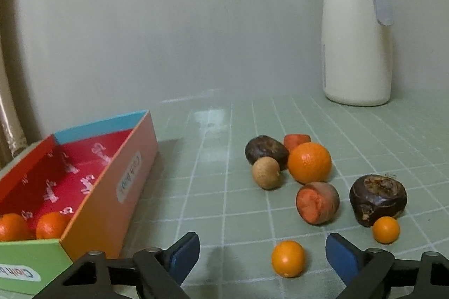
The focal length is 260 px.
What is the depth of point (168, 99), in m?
0.521
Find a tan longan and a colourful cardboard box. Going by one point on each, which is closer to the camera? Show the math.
Tan longan: pixel (266, 173), depth: about 22.4 cm
Colourful cardboard box: pixel (98, 198), depth: about 15.6 cm
Comparison: 15.6 < 22.4
Closer: colourful cardboard box
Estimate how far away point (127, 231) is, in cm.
19.9
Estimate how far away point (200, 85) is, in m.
0.512
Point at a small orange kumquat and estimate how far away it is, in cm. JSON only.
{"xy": [288, 259], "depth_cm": 14.6}
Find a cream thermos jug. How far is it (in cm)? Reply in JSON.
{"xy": [357, 33], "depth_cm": 35.0}
